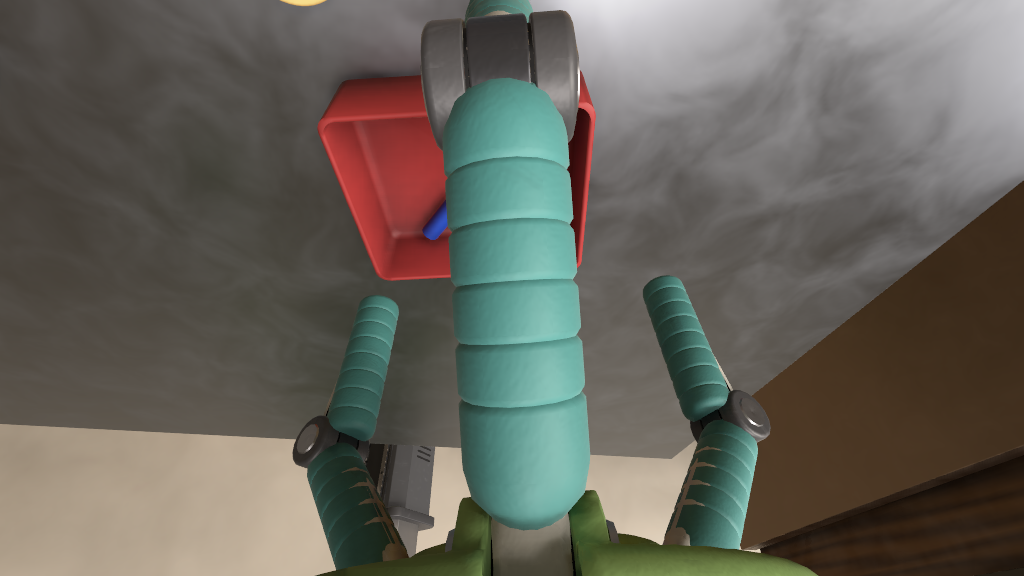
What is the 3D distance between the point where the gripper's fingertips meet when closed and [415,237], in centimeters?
18.2

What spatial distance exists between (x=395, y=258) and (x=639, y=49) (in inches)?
7.41

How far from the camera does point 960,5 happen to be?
208 mm

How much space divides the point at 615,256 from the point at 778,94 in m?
0.141

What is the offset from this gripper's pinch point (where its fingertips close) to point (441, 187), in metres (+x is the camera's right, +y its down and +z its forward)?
(-0.046, -0.047, 0.142)

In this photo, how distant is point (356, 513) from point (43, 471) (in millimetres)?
2537

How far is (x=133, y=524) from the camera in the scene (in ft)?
5.446

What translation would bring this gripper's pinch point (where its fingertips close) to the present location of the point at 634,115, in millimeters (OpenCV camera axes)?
(69, -81, 114)

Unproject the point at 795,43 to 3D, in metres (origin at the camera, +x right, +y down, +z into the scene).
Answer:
(0.145, -0.125, 0.219)

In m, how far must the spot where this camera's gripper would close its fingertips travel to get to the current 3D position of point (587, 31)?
0.141

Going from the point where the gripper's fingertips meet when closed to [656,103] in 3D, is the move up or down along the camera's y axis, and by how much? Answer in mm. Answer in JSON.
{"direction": "up", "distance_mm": 86}

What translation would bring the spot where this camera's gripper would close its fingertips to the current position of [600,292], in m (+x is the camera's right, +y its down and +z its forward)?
(0.073, 0.021, 0.228)

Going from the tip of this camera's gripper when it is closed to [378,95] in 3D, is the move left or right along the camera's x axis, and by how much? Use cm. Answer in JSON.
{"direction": "left", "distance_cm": 6.6}

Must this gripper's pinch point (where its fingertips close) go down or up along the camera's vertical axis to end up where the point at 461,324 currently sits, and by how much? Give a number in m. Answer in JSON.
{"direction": "down", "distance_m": 0.021}

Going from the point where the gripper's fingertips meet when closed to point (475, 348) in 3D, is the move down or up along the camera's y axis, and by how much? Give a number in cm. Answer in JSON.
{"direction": "down", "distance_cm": 2.3}

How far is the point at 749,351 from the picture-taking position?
1.421 ft

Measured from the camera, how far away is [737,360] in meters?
0.445

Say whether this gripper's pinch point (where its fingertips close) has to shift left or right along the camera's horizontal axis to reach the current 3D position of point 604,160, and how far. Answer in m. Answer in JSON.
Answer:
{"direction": "right", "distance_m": 0.056}

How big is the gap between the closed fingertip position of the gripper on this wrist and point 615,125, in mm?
153

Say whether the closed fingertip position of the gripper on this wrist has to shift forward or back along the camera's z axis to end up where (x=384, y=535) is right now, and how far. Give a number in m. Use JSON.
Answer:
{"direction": "back", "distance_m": 0.040}
